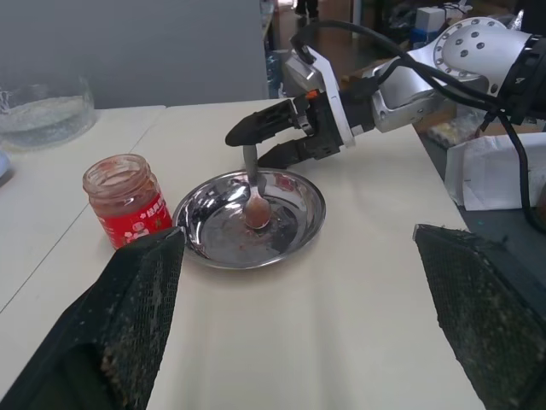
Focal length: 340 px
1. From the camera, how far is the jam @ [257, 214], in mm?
336 millimetres from the camera.
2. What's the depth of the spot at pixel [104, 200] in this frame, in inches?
Roughly 11.4 inches.
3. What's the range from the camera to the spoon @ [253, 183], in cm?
Depth: 36.4 centimetres.
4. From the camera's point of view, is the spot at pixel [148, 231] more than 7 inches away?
yes
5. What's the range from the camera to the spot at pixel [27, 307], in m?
Looks like 0.292 metres.
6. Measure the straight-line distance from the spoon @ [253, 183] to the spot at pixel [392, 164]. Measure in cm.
Close to 16.5 centimetres.
